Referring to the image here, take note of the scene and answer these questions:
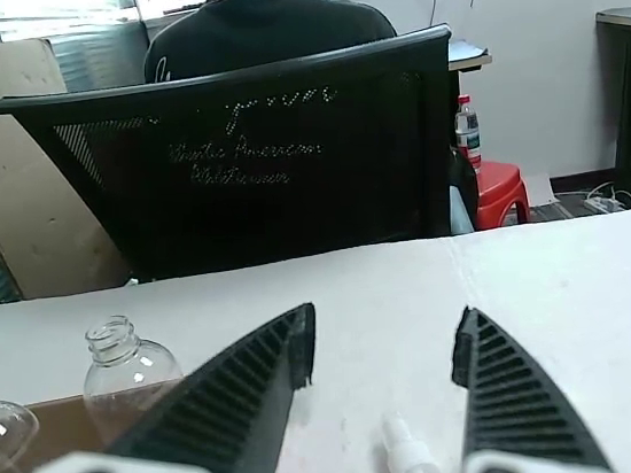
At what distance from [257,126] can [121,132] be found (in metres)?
0.14

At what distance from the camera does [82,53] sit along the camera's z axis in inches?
71.30

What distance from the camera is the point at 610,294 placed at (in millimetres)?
366

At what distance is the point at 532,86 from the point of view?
90.24 inches

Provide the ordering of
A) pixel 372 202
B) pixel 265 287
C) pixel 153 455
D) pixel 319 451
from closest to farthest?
pixel 153 455 < pixel 319 451 < pixel 265 287 < pixel 372 202

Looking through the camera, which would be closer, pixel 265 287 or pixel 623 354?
pixel 623 354

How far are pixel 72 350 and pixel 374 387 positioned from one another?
0.25 meters

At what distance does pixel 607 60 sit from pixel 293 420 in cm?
248.6

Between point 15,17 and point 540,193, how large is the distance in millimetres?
2188

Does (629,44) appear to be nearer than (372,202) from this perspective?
No

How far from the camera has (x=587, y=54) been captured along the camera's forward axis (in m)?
2.23

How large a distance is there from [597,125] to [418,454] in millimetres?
2542

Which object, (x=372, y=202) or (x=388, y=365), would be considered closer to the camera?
(x=388, y=365)

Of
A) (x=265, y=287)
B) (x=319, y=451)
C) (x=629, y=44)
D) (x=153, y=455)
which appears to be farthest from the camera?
(x=629, y=44)

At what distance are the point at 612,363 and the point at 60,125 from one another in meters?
0.54

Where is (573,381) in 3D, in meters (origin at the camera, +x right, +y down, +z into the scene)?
(0.153, 0.086, 0.300)

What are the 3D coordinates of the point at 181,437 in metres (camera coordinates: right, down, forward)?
(-0.022, 0.034, 0.089)

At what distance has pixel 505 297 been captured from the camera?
385 millimetres

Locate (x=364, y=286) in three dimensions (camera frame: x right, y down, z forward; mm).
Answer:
(41, 42, 434)

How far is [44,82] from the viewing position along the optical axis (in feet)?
4.89

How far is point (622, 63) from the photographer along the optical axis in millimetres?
2235

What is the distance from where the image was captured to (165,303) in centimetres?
46.3

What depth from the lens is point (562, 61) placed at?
224.1 centimetres
